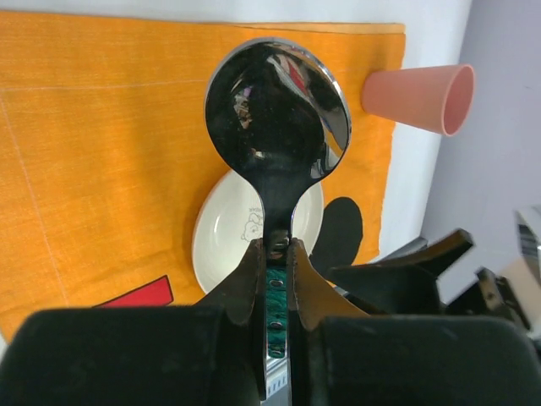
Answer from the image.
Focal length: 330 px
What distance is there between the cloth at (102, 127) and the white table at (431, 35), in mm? 549 mm
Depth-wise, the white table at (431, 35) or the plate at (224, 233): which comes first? The plate
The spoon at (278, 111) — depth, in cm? 11.4 cm
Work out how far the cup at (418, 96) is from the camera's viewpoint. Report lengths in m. 0.407 m
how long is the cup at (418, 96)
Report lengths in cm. 14.3 cm
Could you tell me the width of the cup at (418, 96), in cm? 7.6 cm
